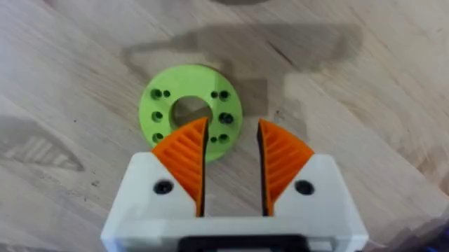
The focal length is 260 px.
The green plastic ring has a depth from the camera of 216 millimeters.
